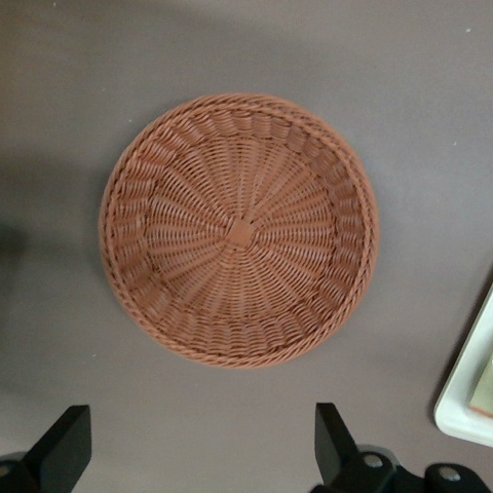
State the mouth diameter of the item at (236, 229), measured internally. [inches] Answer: About 10.8 inches
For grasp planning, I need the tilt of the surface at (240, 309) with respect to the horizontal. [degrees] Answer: About 3 deg
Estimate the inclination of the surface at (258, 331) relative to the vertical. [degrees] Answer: About 37 deg
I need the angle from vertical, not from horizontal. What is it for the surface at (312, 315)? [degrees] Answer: About 34 deg
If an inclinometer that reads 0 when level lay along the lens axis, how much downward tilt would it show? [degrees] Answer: About 79 deg
